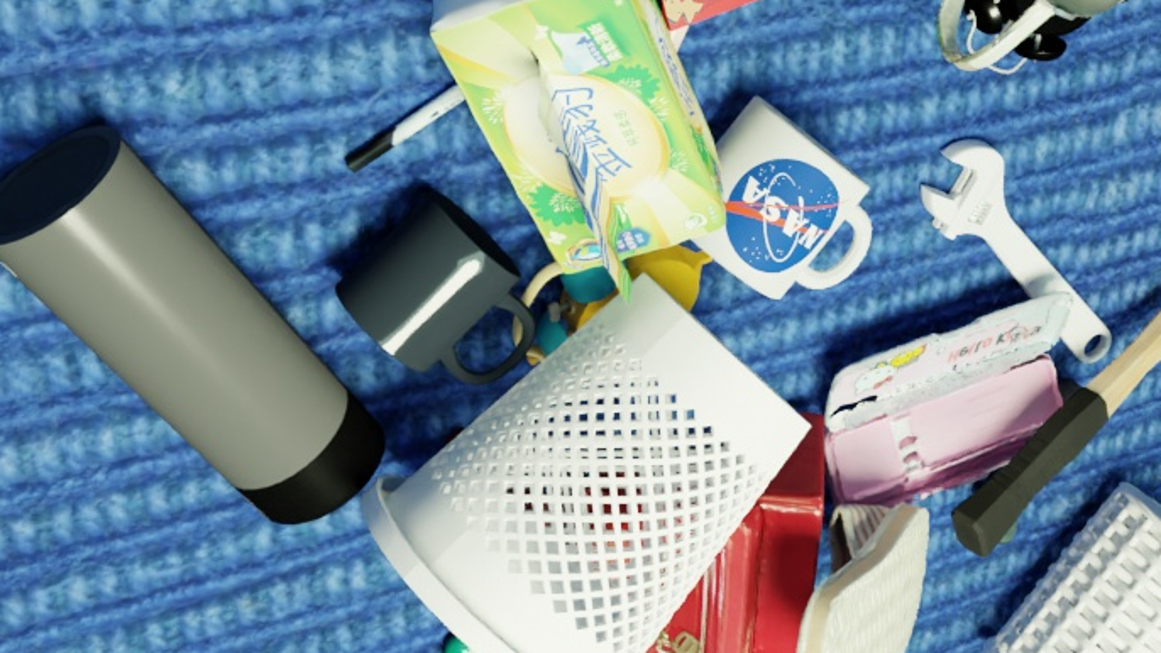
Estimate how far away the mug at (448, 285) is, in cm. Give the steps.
Opposite edges: (377, 242), (518, 363)
Actual size parallel to the image plane ≈ 10.7 cm
Size in the image = sqrt((518 - 377)^2 + (363 - 242)^2) = 186 px
Focal length ≈ 1550 px
Depth = focal length * actual size / size in the image = 1550 * 10.7 / 186 = 89.2 cm
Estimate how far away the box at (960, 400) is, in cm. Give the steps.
Opposite edges: (825, 456), (1056, 374)
Actual size parallel to the image plane ≈ 18.1 cm
Size in the image = sqrt((1056 - 825)^2 + (456 - 374)^2) = 245 px
Depth = focal length * actual size / size in the image = 1550 * 18.1 / 245 = 114.5 cm
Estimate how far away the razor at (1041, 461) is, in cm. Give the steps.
Opposite edges: (1097, 392), (968, 546)
Actual size parallel to the image plane ≈ 16.0 cm
Size in the image = sqrt((1097 - 968)^2 + (546 - 392)^2) = 201 px
Depth = focal length * actual size / size in the image = 1550 * 16.0 / 201 = 123.4 cm
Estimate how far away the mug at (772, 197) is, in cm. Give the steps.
Opposite edges: (719, 140), (866, 256)
Actual size parallel to the image plane ≈ 11.7 cm
Size in the image = sqrt((866 - 719)^2 + (256 - 140)^2) = 187 px
Depth = focal length * actual size / size in the image = 1550 * 11.7 / 187 = 97.0 cm
